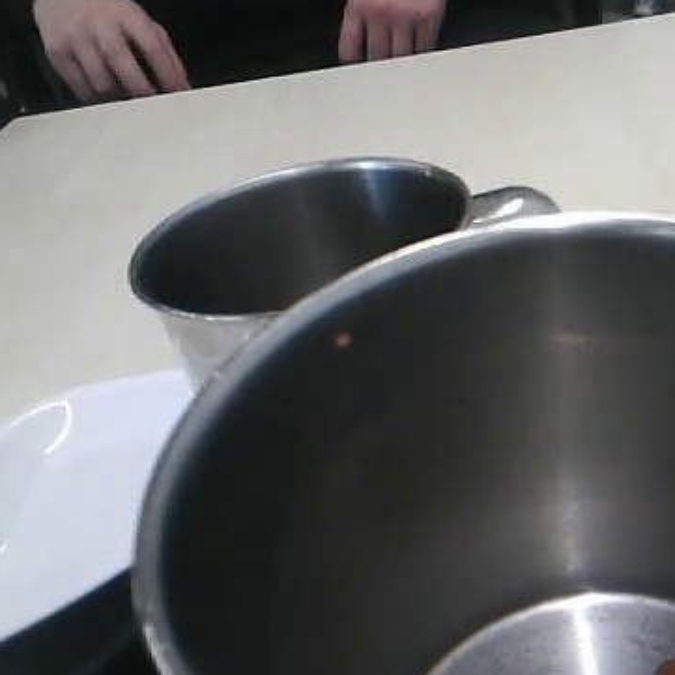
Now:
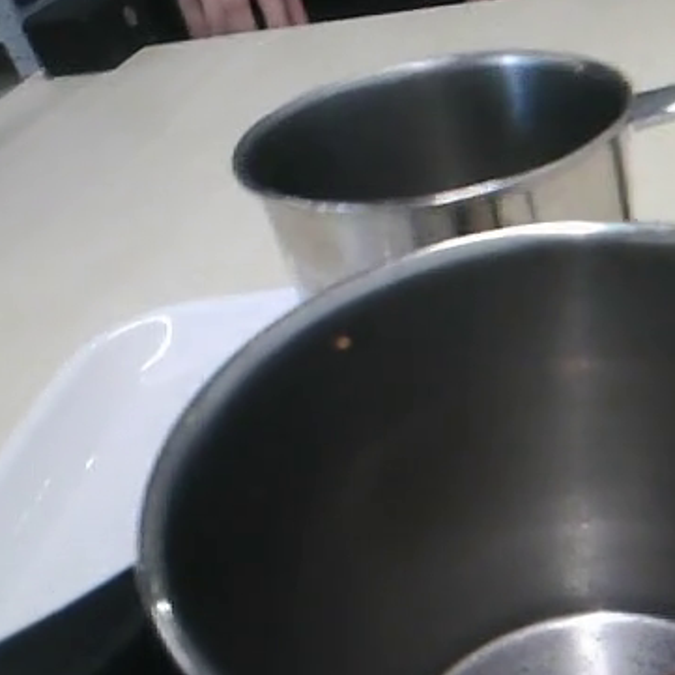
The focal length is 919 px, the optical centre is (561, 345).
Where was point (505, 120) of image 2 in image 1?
[368, 217]
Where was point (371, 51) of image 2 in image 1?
[247, 120]
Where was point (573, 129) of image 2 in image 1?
[427, 225]
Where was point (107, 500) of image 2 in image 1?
[23, 575]
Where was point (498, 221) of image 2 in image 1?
hidden
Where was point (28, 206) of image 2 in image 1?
out of view
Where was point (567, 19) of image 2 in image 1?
[433, 84]
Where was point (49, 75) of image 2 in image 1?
out of view
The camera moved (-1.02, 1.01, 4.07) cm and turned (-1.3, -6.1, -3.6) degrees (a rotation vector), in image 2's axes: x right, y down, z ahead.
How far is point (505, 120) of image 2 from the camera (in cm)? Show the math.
In image 1: (368, 217)
Lens distortion: small
Without the rotation = (368, 217) rotated by (1.3, 6.1, 3.6) degrees = (477, 189)
Disparity in y = 189 - 120 = 69 px
Pixels from centre = 189 - 345 = -156 px
Depth = (focal length * move down - pixels from centre * move ahead) / disparity = (919 * 1.01 - (-156) * 4.07) / 69 = (928.19 - (-634.92)) / 69 = 1563.11 / 69 = 22.7 cm
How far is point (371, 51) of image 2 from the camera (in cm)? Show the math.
In image 1: (247, 120)
Lens distortion: small
Without the rotation = (247, 120) rotated by (1.3, 6.1, 3.6) degrees = (366, 89)
Disparity in y = 89 - 51 = 38 px
Pixels from centre = 89 - 345 = -256 px
Depth = (focal length * move down - pixels from centre * move ahead) / disparity = (919 * 1.01 - (-256) * 4.07) / 38 = (928.19 - (-1041.92)) / 38 = 1970.11 / 38 = 51.8 cm
